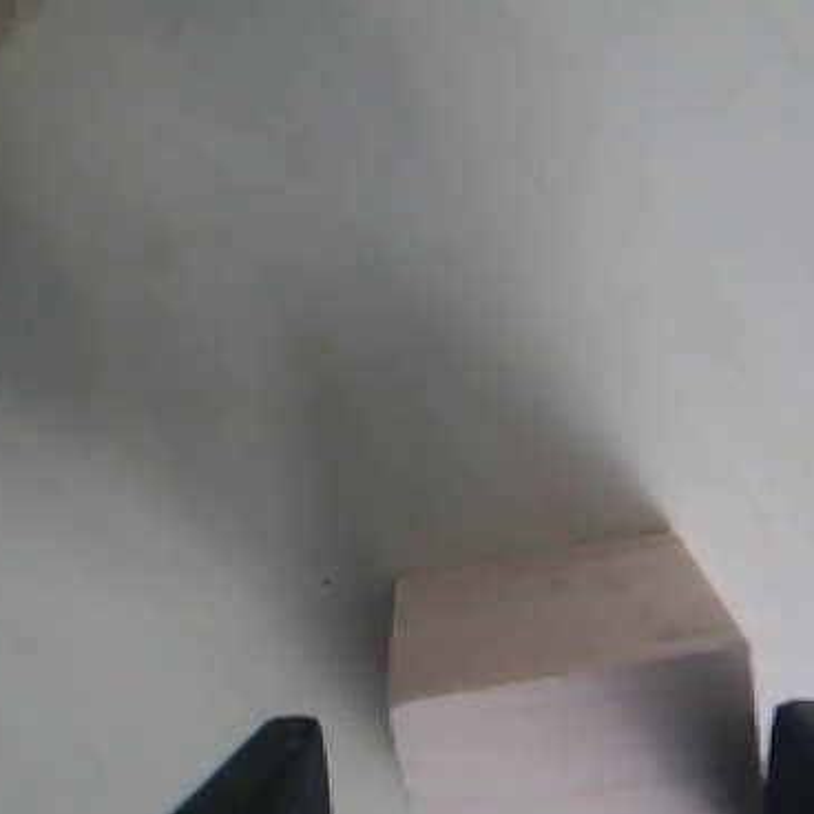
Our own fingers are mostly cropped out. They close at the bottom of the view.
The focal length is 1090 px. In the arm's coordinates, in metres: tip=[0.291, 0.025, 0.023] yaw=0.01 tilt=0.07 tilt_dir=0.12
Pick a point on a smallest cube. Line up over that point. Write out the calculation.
Smallest cube: at (574, 686)
Spot straight below the gripper: (543, 793)
Offset right in the image ≈ 0.003 m
Offset up in the image ≈ 0.012 m
Image right, in the arm's axes = (cos(yaw), sin(yaw)) = (cos(0.01), sin(0.01)) = (1.000, 0.010)
Image up, in the arm's axes = (-sin(yaw), cos(yaw)) = (-0.010, 1.000)
Move = offset right · image right + offset up · image up = 0.003 · (1.000, 0.010) + 0.012 · (-0.010, 1.000) = (0.003, 0.012) m
Goal = tip + move = (0.291, 0.025) + (0.003, 0.012) = (0.294, 0.037) m
Distance to move = √(0.003² + 0.012²) = 0.012 m
Lined up already (within 0.02 m)? 0.012 < 0.02, so yes
